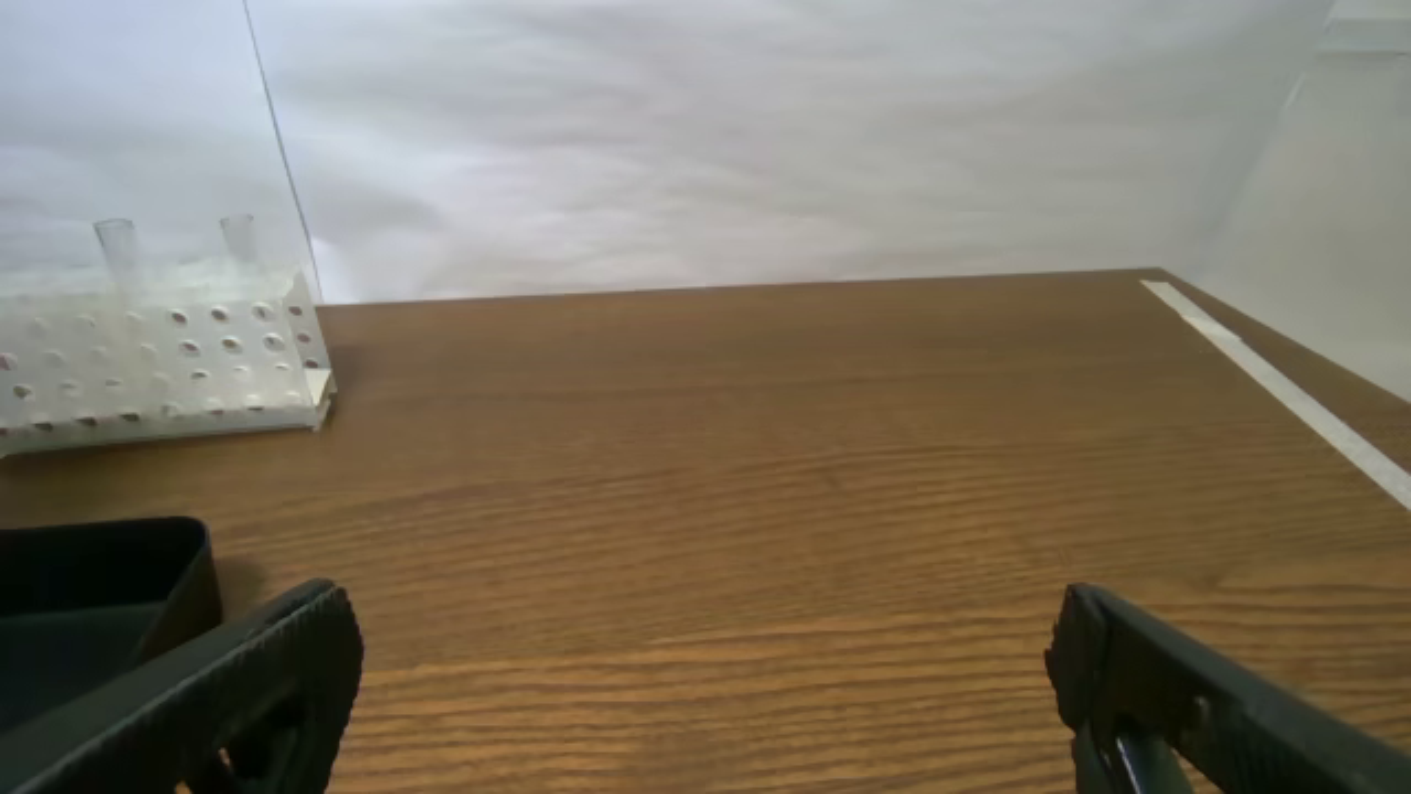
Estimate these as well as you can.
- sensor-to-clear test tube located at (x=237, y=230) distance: 552mm
